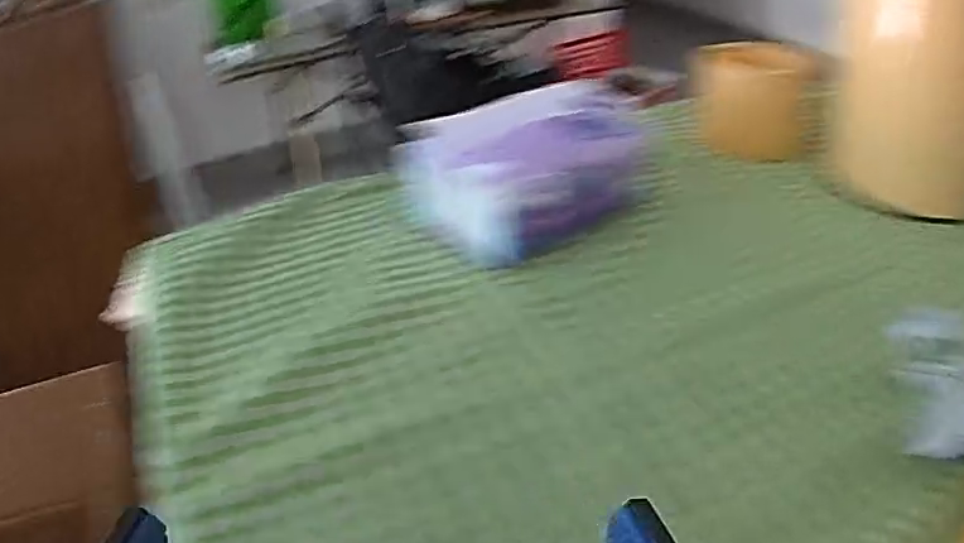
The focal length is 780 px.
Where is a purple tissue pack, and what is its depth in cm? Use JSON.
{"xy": [529, 183], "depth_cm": 46.1}
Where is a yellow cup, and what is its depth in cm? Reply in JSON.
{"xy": [756, 101], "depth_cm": 55.4}
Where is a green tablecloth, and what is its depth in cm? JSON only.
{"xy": [523, 486], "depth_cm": 32.9}
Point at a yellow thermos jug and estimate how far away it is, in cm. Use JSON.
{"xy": [920, 19], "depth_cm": 40.6}
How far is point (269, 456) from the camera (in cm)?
36.5
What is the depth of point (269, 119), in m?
2.510
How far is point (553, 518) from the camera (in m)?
0.311
